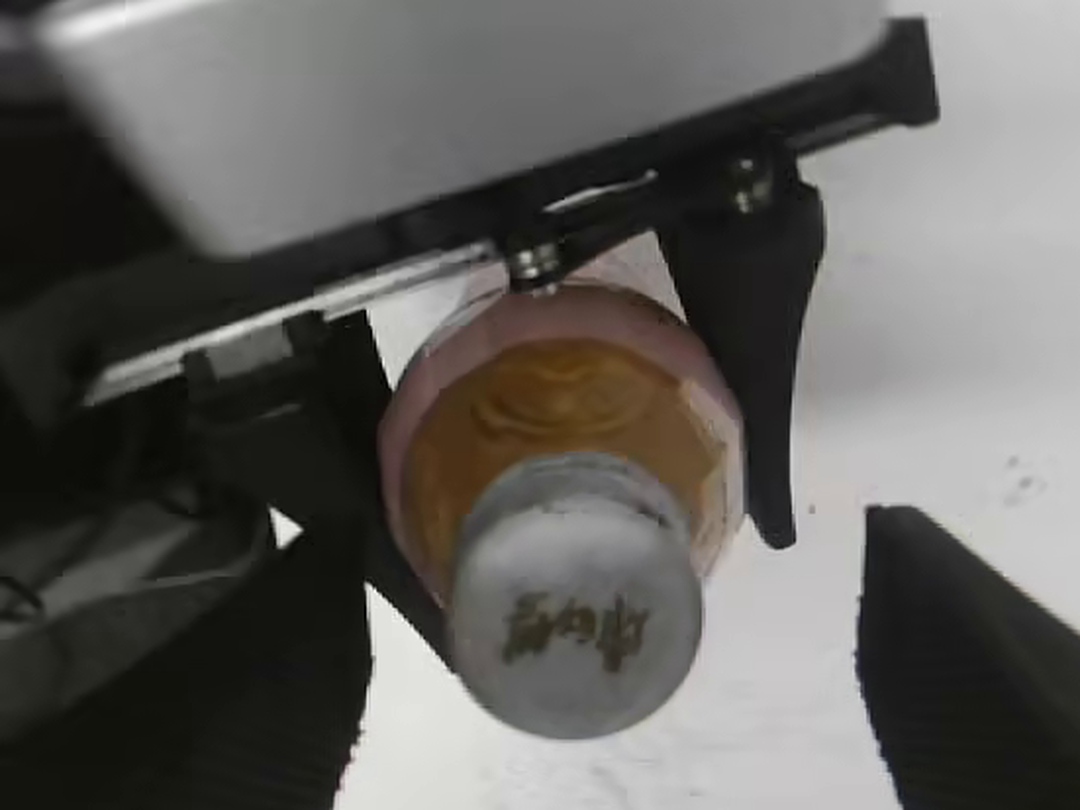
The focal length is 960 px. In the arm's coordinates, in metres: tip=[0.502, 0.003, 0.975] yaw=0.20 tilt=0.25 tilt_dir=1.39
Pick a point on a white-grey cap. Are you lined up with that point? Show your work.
White-grey cap: at (573, 599)
Going straight down, the gripper lands at: (622, 585)
Error right in the picture ≈ -0.007 m
Error up in the picture ≈ 0.006 m
Picture right, in the arm's axes = (cos(yaw), sin(yaw)) = (cos(0.20), sin(0.20)) = (0.980, 0.199)
Picture up, in the arm's axes = (-sin(yaw), cos(yaw)) = (-0.199, 0.980)
Move = error right · picture right + error up · picture up = -0.007 · (0.980, 0.199) + 0.006 · (-0.199, 0.980) = (-0.008, 0.004) m
New position = tip + move = (0.502, 0.003) + (-0.008, 0.004) = (0.494, 0.007) m
Length of the move = √((-0.008)² + 0.004²) = 0.009 m
Lined up (within 0.02 m)? 0.009 < 0.02, so yes
